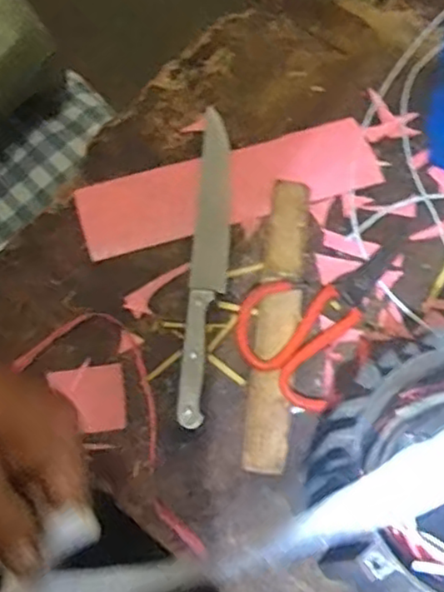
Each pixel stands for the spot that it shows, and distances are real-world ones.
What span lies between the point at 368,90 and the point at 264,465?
0.369m

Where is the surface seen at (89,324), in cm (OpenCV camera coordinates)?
(-10.8, 2.3, 55.1)

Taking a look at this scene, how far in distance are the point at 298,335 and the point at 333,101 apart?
245mm

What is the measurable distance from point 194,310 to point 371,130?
0.247 m

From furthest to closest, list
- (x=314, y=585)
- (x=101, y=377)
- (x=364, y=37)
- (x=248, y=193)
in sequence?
1. (x=364, y=37)
2. (x=248, y=193)
3. (x=101, y=377)
4. (x=314, y=585)

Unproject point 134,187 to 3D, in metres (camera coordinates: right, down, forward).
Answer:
(-0.078, -0.097, 0.598)

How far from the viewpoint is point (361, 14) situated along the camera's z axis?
67.3cm

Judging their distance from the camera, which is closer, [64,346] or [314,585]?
[314,585]

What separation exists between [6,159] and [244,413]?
48.9 cm

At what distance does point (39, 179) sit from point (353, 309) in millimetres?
454

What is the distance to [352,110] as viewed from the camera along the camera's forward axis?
633 millimetres

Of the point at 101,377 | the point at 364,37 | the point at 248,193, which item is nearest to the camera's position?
the point at 101,377

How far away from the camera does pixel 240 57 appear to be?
649mm

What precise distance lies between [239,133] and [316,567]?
1.229 feet

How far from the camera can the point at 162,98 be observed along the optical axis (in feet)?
2.073

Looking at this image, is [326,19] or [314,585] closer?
[314,585]

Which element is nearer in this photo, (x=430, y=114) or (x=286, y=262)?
(x=286, y=262)

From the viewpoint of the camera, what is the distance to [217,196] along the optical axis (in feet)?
1.939

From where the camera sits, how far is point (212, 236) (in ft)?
1.889

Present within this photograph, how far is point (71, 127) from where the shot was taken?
0.839 metres

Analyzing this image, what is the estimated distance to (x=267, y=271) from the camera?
0.565 m

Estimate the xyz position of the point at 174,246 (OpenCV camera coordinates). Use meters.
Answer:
(-0.041, -0.042, 0.576)

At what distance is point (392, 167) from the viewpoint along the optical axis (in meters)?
0.607
